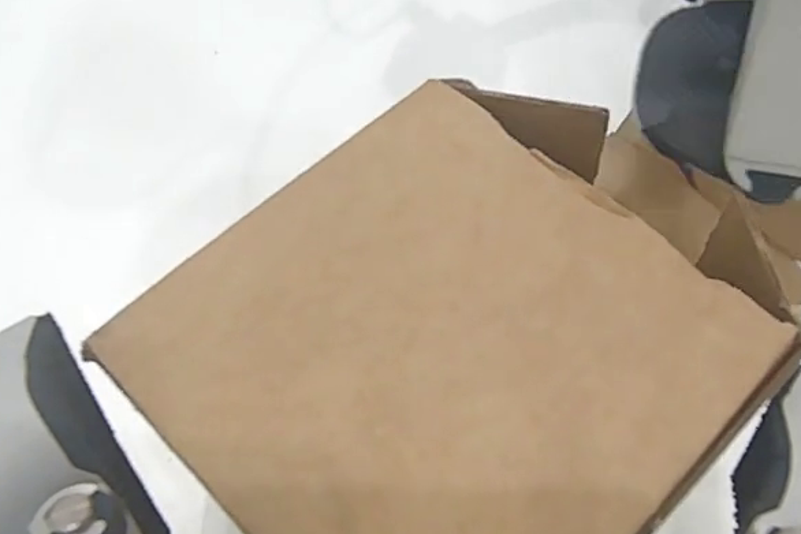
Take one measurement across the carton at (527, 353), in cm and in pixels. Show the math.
Real size ~ 8.3 cm
Edges: (344, 144), (669, 515)
Size in the image = sqrt((669 - 344)**2 + (515 - 144)**2) = 493 px
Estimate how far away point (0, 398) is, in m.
0.091
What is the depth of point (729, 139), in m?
0.123
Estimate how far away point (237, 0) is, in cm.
26.2
